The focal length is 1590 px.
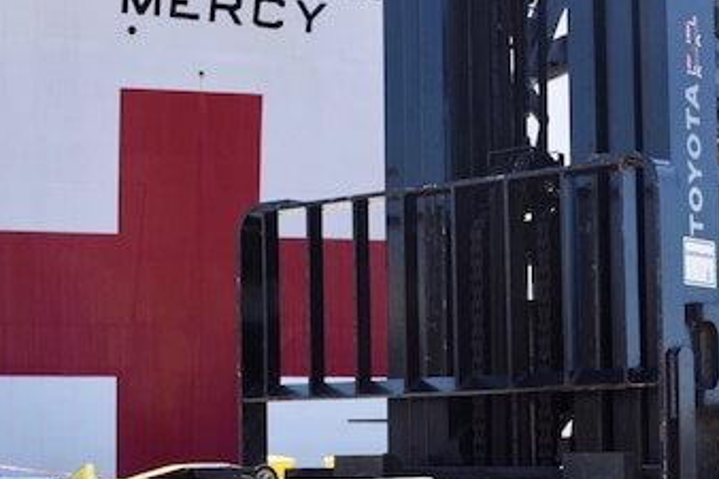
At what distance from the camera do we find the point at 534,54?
5292 millimetres

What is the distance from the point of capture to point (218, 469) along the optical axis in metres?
3.40

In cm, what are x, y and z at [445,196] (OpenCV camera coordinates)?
(27, -13, 499)

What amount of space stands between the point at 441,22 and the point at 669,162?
1.01 metres

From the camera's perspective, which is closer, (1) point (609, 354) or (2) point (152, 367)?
(1) point (609, 354)

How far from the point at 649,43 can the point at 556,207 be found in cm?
55

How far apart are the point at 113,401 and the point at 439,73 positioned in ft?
26.2

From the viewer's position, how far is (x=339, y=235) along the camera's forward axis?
43.4 ft

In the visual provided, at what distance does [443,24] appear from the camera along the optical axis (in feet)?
17.0

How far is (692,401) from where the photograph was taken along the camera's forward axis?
4.36m

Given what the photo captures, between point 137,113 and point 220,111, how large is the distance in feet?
2.33

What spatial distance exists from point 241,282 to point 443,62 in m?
0.97

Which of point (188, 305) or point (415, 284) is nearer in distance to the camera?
point (415, 284)

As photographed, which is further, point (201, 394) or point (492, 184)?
point (201, 394)

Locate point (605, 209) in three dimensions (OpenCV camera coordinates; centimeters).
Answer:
(70, -8, 454)

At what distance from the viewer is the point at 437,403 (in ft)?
16.7

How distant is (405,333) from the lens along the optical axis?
4.96 metres

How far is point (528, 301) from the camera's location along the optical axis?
189 inches

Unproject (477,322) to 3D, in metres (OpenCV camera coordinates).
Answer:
(0.36, 0.25, 4.85)

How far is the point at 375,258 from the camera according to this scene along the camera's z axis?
1243 centimetres

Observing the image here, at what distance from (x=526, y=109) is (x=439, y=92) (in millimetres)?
300
